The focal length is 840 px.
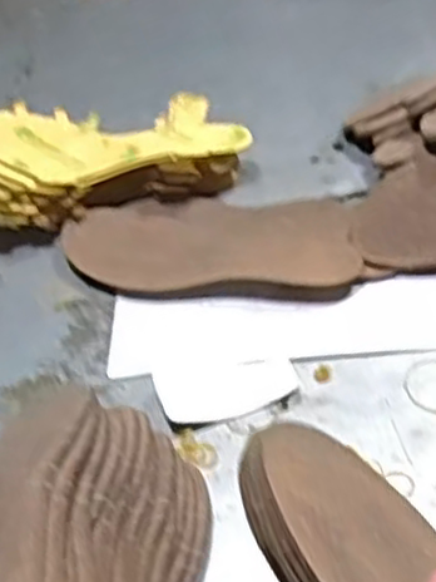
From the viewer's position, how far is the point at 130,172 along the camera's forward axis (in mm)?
772

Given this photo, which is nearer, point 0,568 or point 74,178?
point 0,568

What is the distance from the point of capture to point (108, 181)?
769 mm

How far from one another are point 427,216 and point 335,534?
353 mm

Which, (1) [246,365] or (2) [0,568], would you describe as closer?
(2) [0,568]

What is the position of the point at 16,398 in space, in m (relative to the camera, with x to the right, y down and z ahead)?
(-0.154, 0.084, 0.664)

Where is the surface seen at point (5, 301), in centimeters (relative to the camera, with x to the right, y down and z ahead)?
(-18.0, 1.1, 74.6)

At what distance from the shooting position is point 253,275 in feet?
2.333

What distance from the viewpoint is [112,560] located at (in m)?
0.475

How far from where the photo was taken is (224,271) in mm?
718

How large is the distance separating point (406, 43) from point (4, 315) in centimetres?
53.1

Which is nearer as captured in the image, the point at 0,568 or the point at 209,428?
the point at 0,568

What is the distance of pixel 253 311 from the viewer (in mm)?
691

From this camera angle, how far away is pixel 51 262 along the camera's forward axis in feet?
2.516

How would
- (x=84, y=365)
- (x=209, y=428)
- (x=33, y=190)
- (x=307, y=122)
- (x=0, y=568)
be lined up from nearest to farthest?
1. (x=0, y=568)
2. (x=209, y=428)
3. (x=84, y=365)
4. (x=33, y=190)
5. (x=307, y=122)

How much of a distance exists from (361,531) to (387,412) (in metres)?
0.215

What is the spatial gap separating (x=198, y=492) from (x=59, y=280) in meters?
0.271

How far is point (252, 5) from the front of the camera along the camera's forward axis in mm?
1048

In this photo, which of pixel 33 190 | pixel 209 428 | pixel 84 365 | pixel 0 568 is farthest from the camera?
pixel 33 190

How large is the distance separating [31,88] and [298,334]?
0.489 m

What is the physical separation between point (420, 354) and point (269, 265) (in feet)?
0.506

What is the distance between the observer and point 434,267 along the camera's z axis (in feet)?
2.246

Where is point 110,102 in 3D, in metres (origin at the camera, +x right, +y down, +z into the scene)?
(-0.112, -0.199, 0.946)
